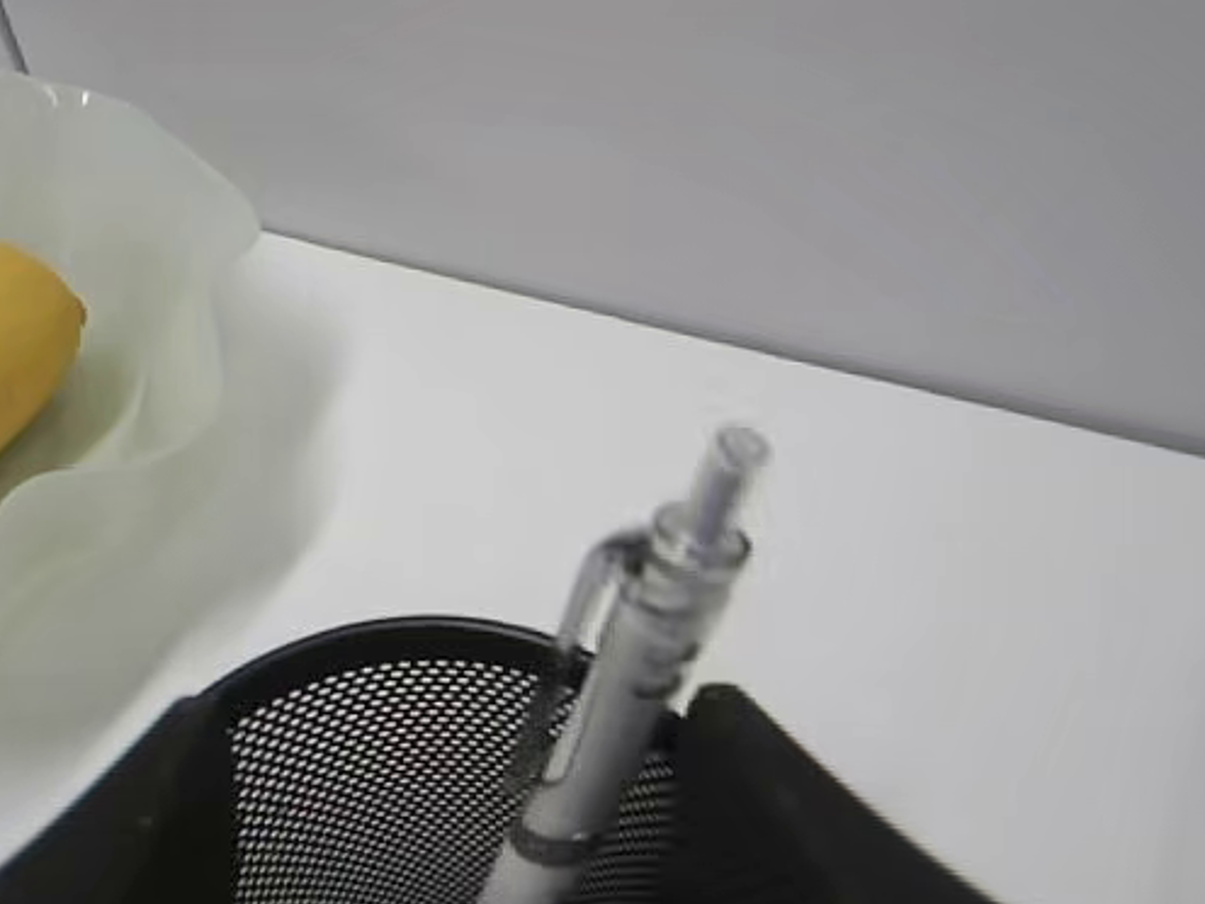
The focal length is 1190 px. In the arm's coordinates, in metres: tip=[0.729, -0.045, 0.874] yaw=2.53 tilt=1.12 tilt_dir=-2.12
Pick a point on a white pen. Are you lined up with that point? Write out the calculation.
White pen: at (591, 805)
Spot straight below the gripper: (481, 896)
Gap right in the picture ≈ 0.013 m
Gap up in the picture ≈ 0.002 m
Picture right, in the arm's axes = (cos(yaw), sin(yaw)) = (cos(2.53), sin(2.53)) = (-0.819, 0.574)
Picture up, in the arm's axes = (-sin(yaw), cos(yaw)) = (-0.574, -0.819)
Move = gap right × picture right + gap up × picture up = 0.013 × (-0.819, 0.574) + 0.002 × (-0.574, -0.819) = (-0.012, 0.006) m
New position = tip + move = (0.729, -0.045) + (-0.012, 0.006) = (0.717, -0.039) m
Length of the move = √((-0.012)² + 0.006²) = 0.013 m
Lined up (within 0.02 m)? 0.013 < 0.02, so yes
